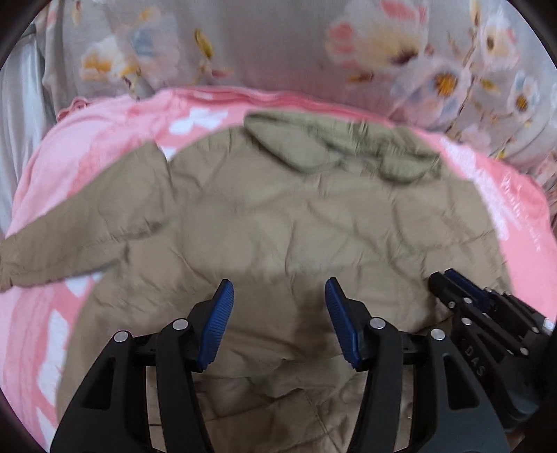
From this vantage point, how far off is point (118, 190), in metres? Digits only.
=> 0.192
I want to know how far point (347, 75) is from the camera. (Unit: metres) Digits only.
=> 0.297
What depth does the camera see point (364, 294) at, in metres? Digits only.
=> 0.149
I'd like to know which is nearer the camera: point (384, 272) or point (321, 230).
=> point (384, 272)
